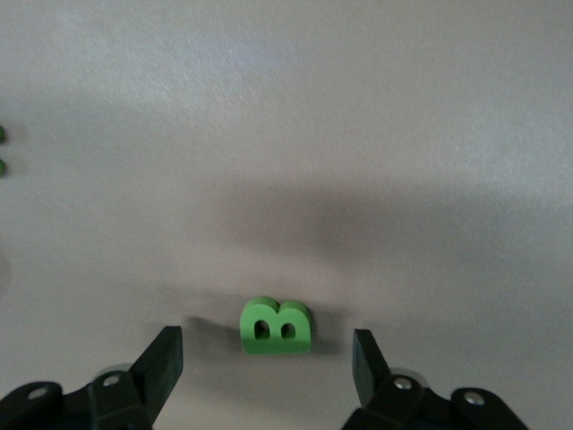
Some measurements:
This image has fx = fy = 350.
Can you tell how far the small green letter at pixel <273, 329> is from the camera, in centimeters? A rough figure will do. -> 15 centimeters
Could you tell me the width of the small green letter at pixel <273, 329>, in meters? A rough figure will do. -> 0.03 meters
